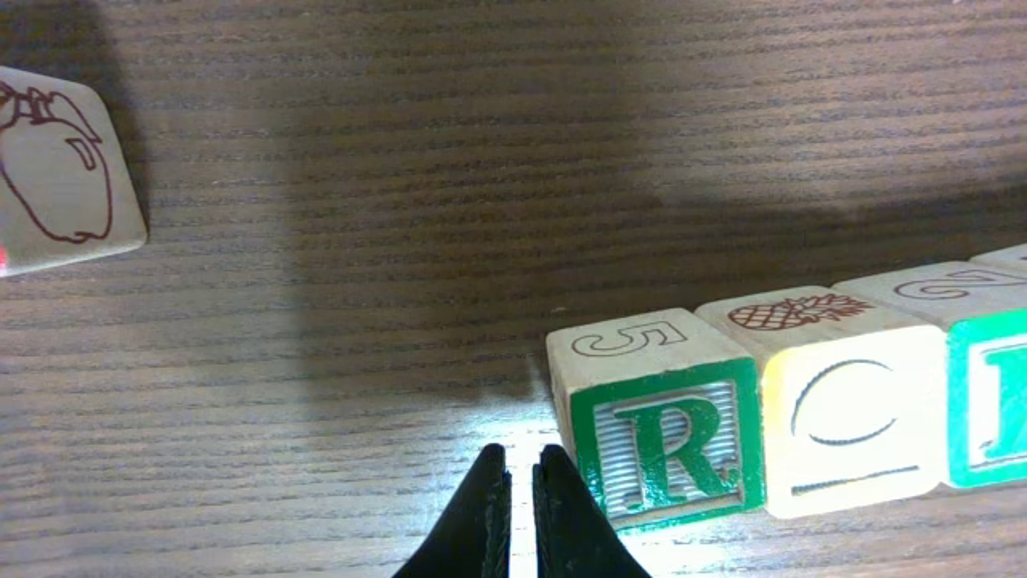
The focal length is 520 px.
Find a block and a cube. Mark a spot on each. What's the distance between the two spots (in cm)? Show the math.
Block: at (653, 378), depth ~ 7.9 cm
Cube: at (851, 355), depth ~ 8.0 cm
Offset in the image plane ~ 3.1 cm
Depth offset = 8.0 - 7.9 = 0.1 cm
Straight-line distance = sqrt(offset in the image plane**2 + depth offset**2) = sqrt(3.1**2 + 0.1**2) = 3.1 cm
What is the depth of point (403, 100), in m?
0.098
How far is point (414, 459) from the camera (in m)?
0.113
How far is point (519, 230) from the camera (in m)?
0.104
